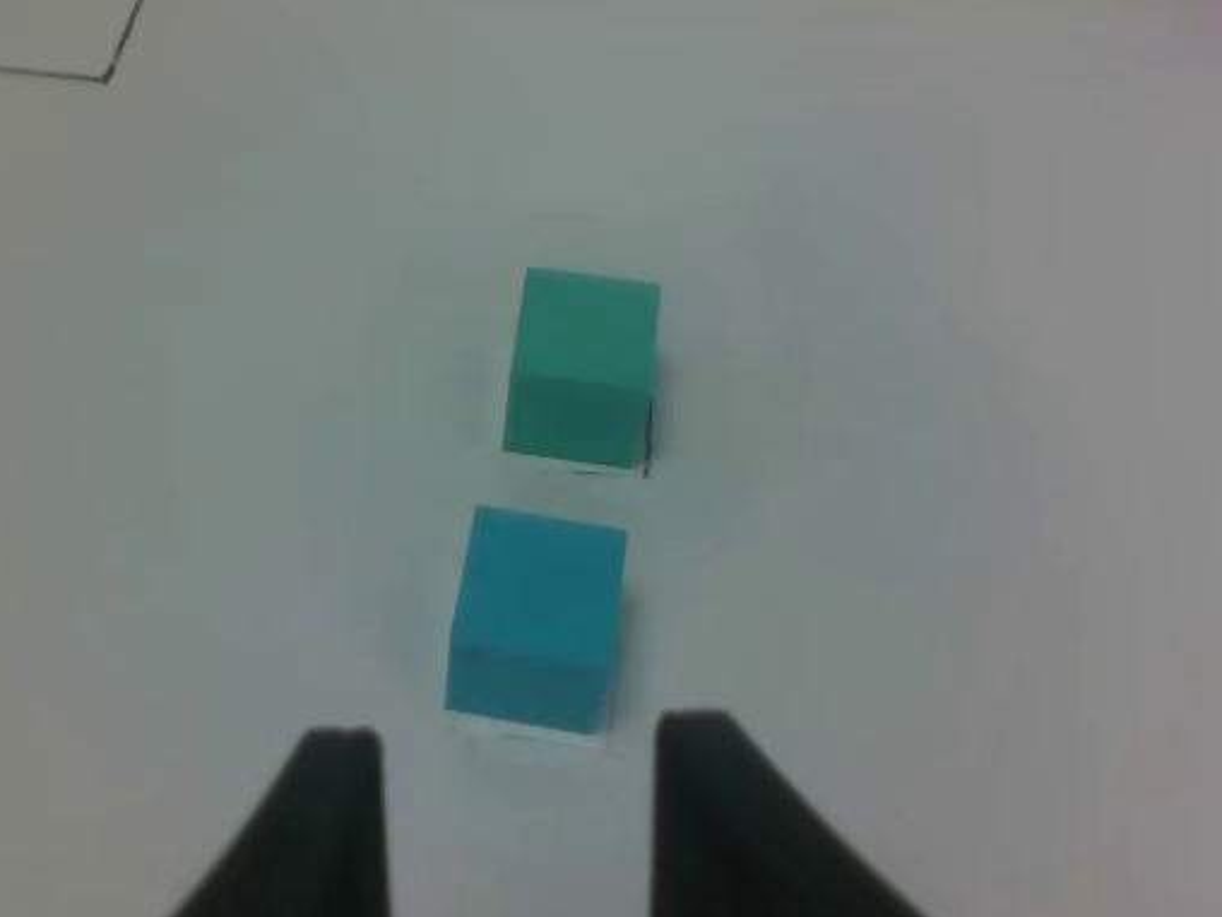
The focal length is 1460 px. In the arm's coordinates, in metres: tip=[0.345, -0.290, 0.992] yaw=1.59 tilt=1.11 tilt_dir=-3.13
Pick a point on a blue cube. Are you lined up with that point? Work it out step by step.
Blue cube: pixel (537, 619)
Spot straight below the gripper: below the picture
Gap right in the picture: about 0.028 m
Gap up in the picture: about 0.144 m
Picture right, in the arm's axes = (cos(yaw), sin(yaw)) = (cos(1.59), sin(1.59)) = (-0.019, 1.000)
Picture up, in the arm's axes = (-sin(yaw), cos(yaw)) = (-1.000, -0.019)
Move = gap right * picture right + gap up * picture up = 0.028 * (-0.019, 1.000) + 0.144 * (-1.000, -0.019) = (-0.145, 0.025) m
Target = tip + move = (0.345, -0.290) + (-0.145, 0.025) = (0.200, -0.265) m
Length of the move = sqrt((-0.145)^2 + 0.025^2) = 0.147 m
Lined up (within 0.02 m)? 0.147 >= 0.02, so no
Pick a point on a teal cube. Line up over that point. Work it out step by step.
Teal cube: pixel (585, 359)
Spot straight below the gripper: below the picture
Gap right in the picture: about 0.045 m
Gap up in the picture: about 0.228 m
Picture right, in the arm's axes = (cos(yaw), sin(yaw)) = (cos(1.59), sin(1.59)) = (-0.019, 1.000)
Picture up, in the arm's axes = (-sin(yaw), cos(yaw)) = (-1.000, -0.019)
Move = gap right * picture right + gap up * picture up = 0.045 * (-0.019, 1.000) + 0.228 * (-1.000, -0.019) = (-0.229, 0.041) m
Target = tip + move = (0.345, -0.290) + (-0.229, 0.041) = (0.116, -0.249) m
Length of the move = sqrt((-0.229)^2 + 0.041^2) = 0.233 m
Lined up already (within 0.02 m)? 0.233 >= 0.02, so no
